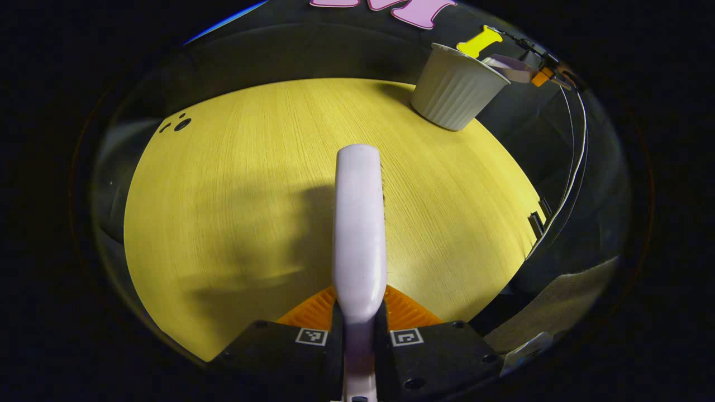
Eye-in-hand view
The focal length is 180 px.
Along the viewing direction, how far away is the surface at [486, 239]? 22.4 cm
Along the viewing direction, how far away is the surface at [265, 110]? 26.5 cm
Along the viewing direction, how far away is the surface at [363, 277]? 9.7 cm
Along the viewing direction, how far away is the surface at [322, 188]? 21.3 cm
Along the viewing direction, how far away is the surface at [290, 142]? 23.7 cm
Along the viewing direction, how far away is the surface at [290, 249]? 17.3 cm
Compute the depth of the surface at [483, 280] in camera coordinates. 19.2 cm
